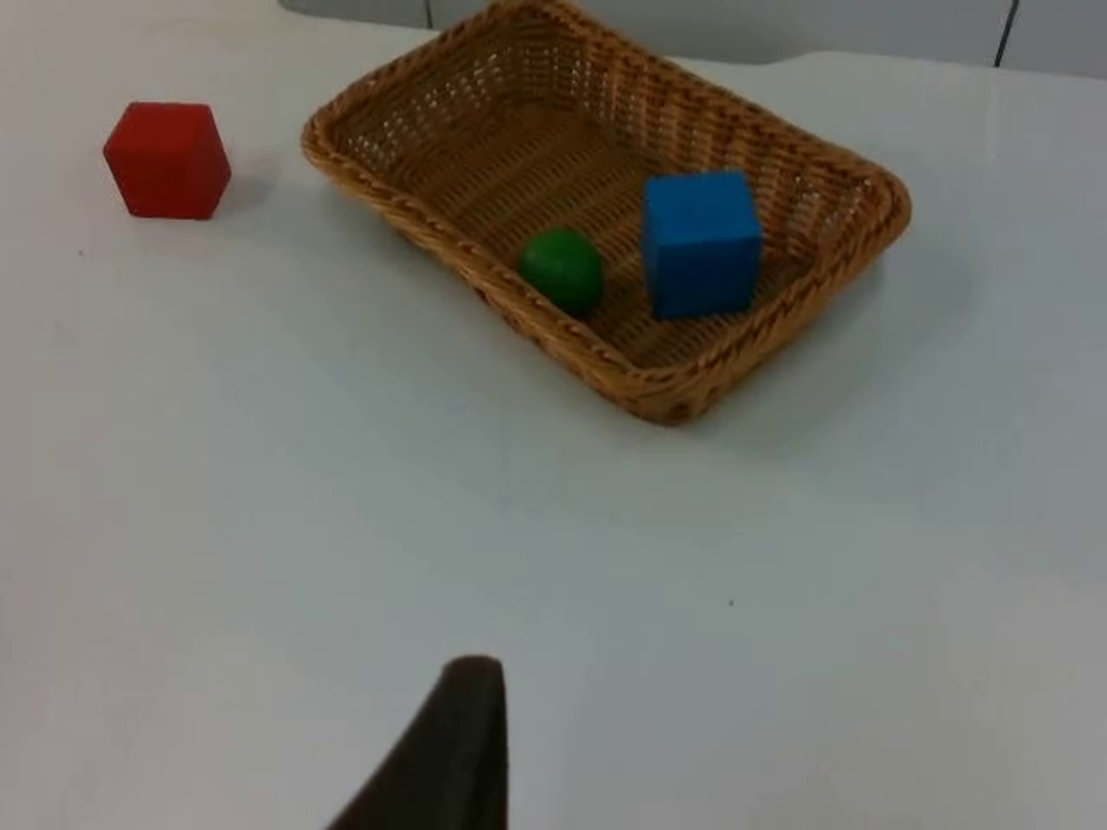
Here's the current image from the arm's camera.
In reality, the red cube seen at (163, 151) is 7 cm wide.
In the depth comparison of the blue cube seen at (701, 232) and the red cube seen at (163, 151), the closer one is the blue cube.
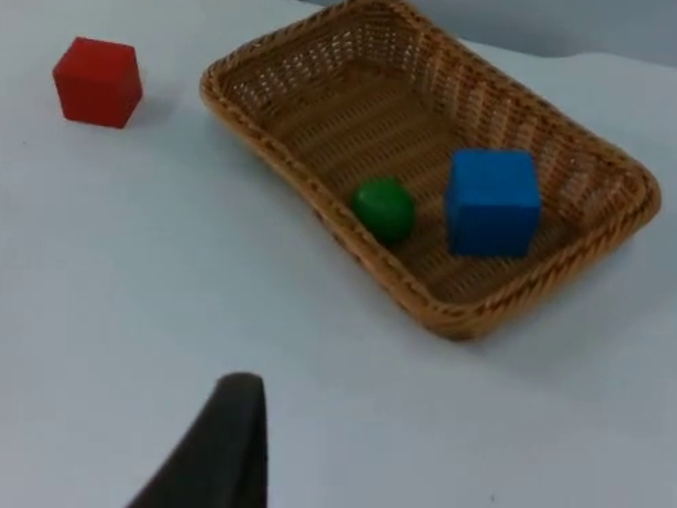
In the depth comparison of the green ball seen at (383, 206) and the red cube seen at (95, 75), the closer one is the green ball.
